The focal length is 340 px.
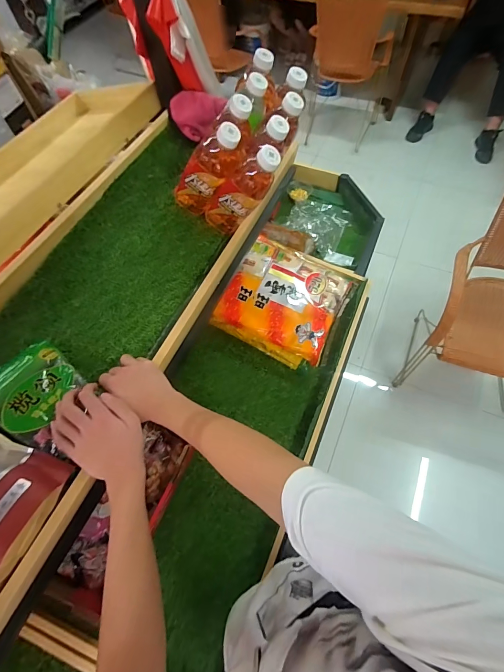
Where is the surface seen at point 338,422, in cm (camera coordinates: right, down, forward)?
(39.9, 39.6, 153.4)

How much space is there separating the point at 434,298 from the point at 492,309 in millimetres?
377

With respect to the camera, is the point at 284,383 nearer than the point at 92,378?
No

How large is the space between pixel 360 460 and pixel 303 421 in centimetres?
66.3

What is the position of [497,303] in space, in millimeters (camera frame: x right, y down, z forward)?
(1001, -131, 1353)

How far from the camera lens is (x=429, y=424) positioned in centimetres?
166.4

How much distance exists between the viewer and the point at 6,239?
684 mm

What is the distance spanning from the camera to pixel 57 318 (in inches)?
24.62

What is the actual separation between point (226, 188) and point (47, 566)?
2.240 ft

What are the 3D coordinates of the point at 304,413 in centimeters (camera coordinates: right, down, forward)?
(15.1, 22.4, 97.2)

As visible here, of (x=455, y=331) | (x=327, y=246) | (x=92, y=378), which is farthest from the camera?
(x=455, y=331)

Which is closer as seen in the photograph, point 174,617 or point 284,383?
point 174,617

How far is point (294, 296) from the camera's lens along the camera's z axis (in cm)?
101.4

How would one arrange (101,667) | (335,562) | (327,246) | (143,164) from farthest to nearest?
1. (327,246)
2. (143,164)
3. (101,667)
4. (335,562)

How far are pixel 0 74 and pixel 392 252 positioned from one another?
244.2 centimetres

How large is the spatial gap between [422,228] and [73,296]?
2085mm

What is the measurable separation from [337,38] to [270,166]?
2.267 m

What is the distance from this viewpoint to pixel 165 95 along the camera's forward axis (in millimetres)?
902

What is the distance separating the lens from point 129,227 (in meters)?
0.730

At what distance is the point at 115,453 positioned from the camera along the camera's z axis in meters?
0.492

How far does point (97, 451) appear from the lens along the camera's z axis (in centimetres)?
49.2

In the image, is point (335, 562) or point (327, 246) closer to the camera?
point (335, 562)

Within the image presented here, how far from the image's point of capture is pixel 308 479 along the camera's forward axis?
323 millimetres
